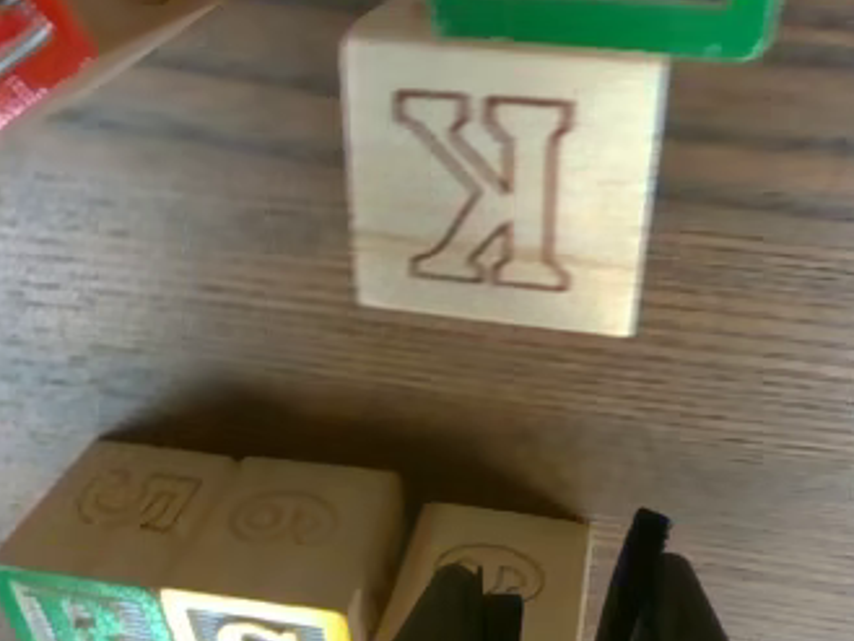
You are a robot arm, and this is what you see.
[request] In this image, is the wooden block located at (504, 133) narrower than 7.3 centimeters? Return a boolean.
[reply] true
